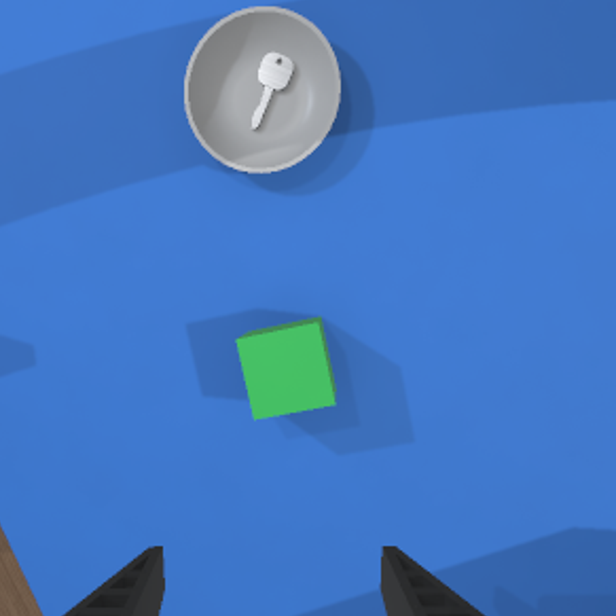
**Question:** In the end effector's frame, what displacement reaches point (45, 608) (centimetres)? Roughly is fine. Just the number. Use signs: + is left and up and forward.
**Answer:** (18, -21, 27)

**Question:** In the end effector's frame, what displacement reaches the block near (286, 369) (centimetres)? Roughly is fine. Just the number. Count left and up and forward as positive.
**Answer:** (-1, 0, 21)

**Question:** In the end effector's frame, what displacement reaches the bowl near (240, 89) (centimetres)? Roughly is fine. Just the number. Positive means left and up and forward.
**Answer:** (2, 18, 28)

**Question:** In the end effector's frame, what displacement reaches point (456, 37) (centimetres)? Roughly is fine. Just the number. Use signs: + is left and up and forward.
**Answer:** (-12, 21, 27)

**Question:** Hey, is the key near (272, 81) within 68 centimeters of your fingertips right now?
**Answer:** Yes

